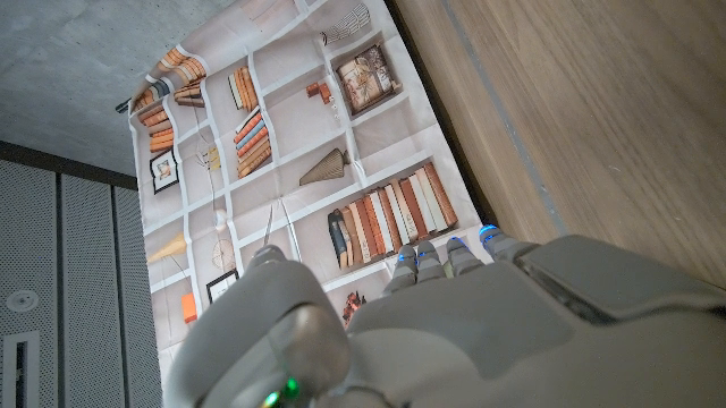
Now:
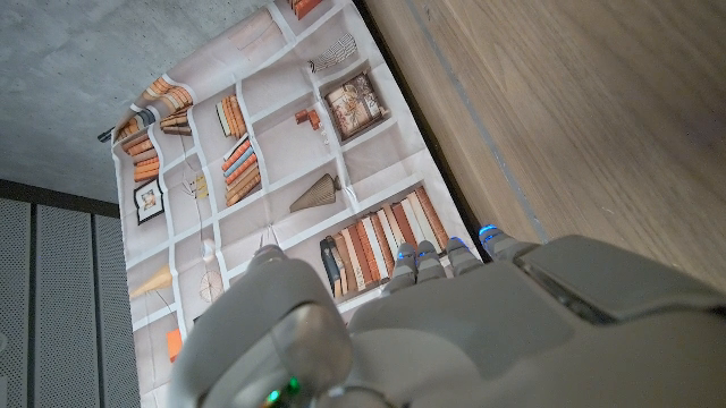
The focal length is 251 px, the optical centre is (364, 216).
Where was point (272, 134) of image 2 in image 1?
[283, 107]
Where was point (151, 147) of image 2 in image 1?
[166, 119]
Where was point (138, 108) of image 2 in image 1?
[153, 79]
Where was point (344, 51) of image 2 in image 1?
[357, 22]
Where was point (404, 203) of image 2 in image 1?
[412, 179]
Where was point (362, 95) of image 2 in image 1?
[374, 69]
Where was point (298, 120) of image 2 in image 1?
[309, 94]
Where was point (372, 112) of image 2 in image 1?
[383, 86]
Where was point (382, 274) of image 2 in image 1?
[388, 248]
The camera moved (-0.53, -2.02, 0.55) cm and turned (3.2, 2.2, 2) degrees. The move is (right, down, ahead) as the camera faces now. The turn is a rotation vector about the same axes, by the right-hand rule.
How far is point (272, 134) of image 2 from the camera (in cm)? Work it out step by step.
Same point in image 1: (283, 107)
Lens distortion: small, but non-square pixels can throw off triangulation
Depth ≈ 65.6 cm
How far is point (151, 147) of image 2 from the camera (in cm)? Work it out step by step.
Same point in image 1: (166, 119)
Lens distortion: small, but non-square pixels can throw off triangulation
Depth ≈ 74.5 cm
